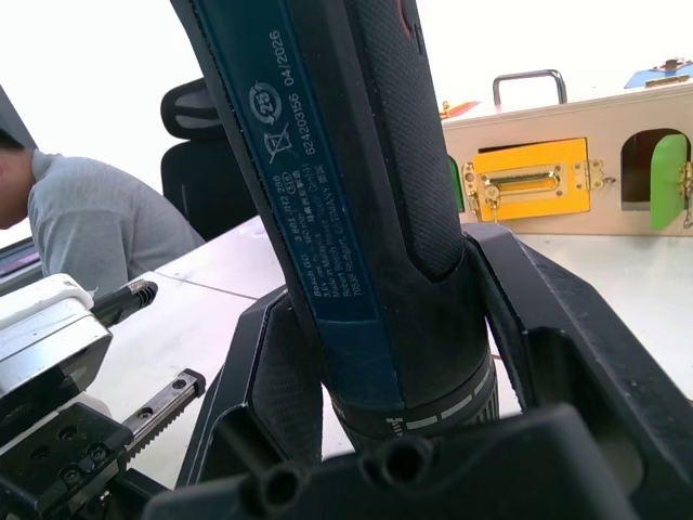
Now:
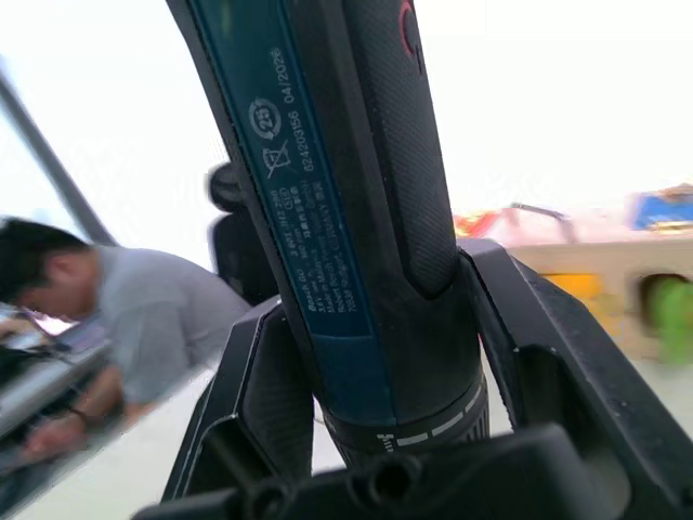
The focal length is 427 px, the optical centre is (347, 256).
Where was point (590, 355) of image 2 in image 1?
on the gripper
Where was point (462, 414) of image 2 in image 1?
on the gripper
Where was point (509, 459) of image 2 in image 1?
on the gripper
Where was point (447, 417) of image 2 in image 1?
on the gripper
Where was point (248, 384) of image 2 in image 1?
on the gripper
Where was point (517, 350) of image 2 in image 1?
on the gripper
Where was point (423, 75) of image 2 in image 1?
on the gripper
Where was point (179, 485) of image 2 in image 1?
on the gripper
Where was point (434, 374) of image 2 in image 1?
on the gripper
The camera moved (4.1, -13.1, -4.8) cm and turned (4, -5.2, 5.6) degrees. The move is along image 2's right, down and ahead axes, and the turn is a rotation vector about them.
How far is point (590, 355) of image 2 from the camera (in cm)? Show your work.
Match in image 1: it moves with the camera, so can't triangulate
Depth by eye ~ 5.7 cm
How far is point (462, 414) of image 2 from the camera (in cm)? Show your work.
Match in image 1: it moves with the camera, so can't triangulate
Depth by eye ~ 8.4 cm
